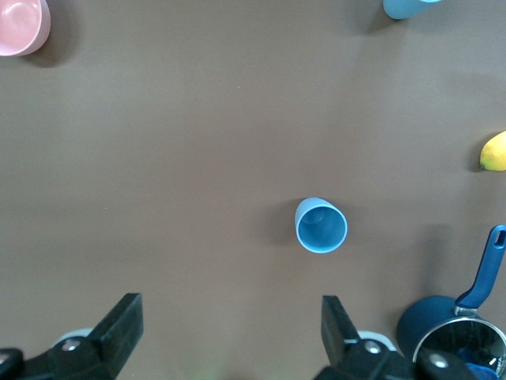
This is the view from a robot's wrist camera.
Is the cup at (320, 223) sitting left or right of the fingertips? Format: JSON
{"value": "right"}

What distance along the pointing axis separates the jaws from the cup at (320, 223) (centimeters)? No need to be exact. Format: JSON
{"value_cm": 39}

